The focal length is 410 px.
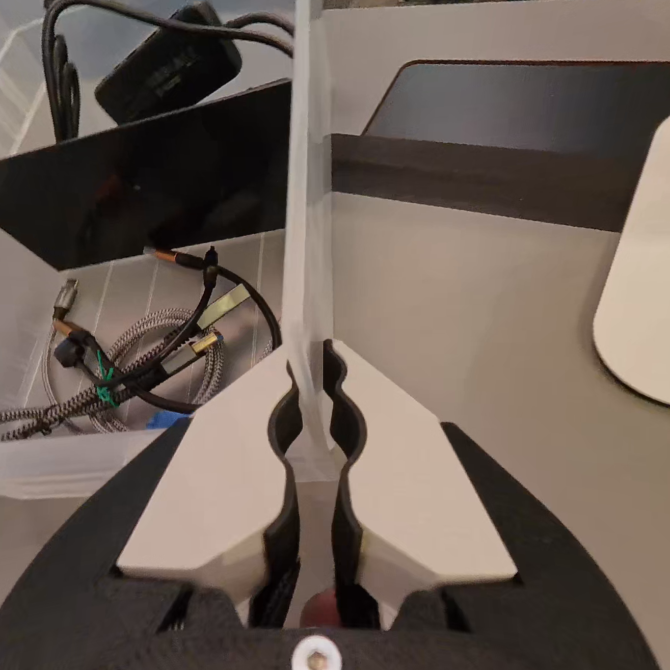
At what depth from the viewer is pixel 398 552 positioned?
63 millimetres

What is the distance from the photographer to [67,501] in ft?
0.608

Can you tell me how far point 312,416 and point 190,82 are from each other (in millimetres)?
238

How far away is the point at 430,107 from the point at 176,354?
0.216 m

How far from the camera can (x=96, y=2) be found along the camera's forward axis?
8.89 inches

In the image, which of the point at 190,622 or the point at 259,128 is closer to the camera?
the point at 190,622

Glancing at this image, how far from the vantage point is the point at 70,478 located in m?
0.143

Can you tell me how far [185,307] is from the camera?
231 mm

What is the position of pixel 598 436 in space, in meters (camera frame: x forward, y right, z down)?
(0.156, 0.100, 0.041)

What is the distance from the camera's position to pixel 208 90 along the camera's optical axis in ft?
0.882

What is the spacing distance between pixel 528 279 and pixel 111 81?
0.861 ft

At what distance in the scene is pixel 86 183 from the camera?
8.63 inches

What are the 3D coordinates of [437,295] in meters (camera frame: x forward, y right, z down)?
(0.205, 0.049, -0.016)

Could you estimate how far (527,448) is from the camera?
15.9 centimetres

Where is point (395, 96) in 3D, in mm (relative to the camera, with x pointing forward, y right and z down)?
(289, 39, -150)

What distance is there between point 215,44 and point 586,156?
210mm

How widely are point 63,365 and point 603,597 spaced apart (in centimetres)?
24.9

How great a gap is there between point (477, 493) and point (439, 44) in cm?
32.4

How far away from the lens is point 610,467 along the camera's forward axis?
0.492 ft
